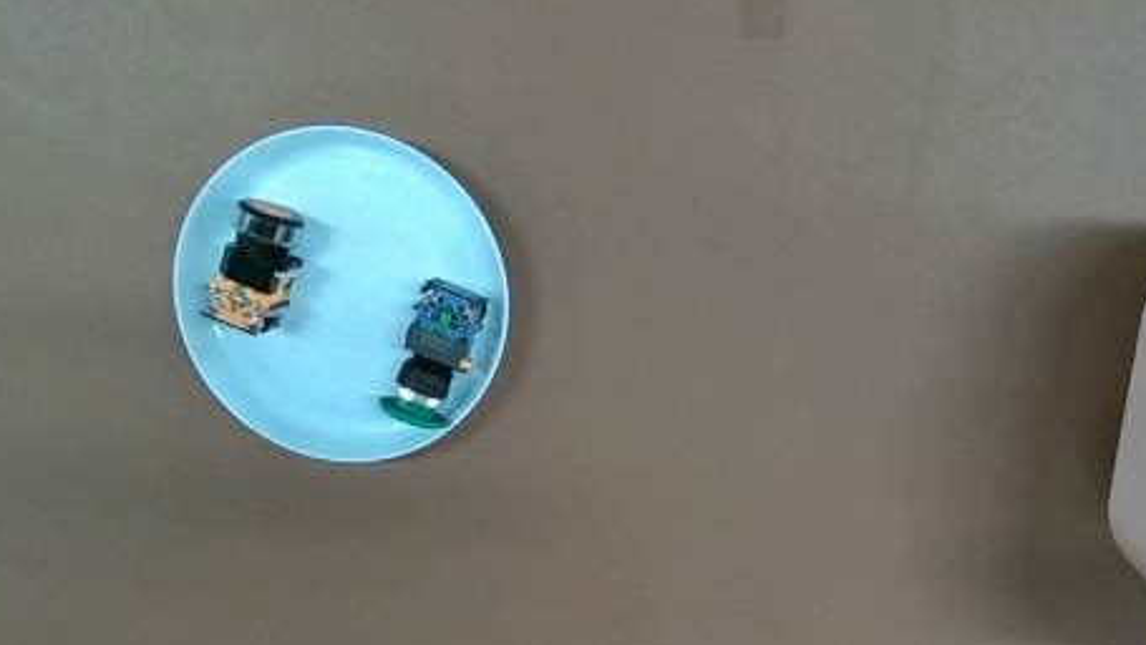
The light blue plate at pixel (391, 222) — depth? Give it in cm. about 53.9 cm
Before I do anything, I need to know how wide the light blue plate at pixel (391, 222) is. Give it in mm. about 183 mm
